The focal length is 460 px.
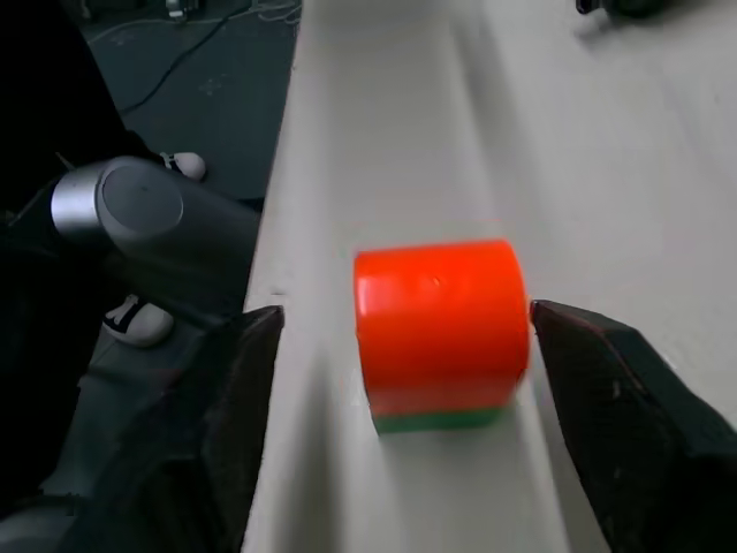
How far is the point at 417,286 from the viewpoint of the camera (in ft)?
0.288

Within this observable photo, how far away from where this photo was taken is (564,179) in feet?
0.534

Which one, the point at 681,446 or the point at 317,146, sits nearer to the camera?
the point at 681,446

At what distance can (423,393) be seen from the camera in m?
0.093

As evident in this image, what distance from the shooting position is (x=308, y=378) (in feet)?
0.435

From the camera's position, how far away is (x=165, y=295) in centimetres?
34.7

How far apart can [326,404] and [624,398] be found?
0.267 ft

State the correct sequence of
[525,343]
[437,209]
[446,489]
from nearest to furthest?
[525,343] → [446,489] → [437,209]

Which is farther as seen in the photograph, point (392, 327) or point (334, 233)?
point (334, 233)

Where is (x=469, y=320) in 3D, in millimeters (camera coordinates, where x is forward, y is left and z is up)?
(85, -20, -8)

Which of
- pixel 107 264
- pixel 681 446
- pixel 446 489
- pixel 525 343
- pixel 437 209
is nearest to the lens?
pixel 681 446

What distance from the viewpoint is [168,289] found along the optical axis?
341mm

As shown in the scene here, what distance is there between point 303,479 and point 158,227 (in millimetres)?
246

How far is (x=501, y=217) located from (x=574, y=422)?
88 millimetres

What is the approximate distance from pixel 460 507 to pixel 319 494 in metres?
0.036

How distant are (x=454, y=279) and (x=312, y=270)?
7.3 centimetres

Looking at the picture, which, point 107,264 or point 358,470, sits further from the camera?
point 107,264

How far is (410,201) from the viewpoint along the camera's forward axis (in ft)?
0.537

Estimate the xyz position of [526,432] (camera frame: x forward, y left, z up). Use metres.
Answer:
(0.121, -0.044, -0.042)

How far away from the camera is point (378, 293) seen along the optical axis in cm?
8.8

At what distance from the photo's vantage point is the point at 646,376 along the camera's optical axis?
0.217 feet

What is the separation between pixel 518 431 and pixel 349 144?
0.391ft

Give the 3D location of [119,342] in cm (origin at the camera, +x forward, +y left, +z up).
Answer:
(103.6, 55.9, -15.2)
